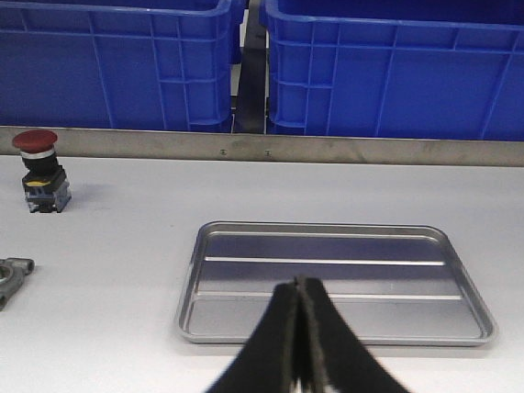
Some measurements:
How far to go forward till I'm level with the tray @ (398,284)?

Roughly 23.8 cm.

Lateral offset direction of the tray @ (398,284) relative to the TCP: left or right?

The answer is right.

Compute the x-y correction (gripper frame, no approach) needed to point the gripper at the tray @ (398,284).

Move the gripper 8.7 cm right and 13.9 cm down.

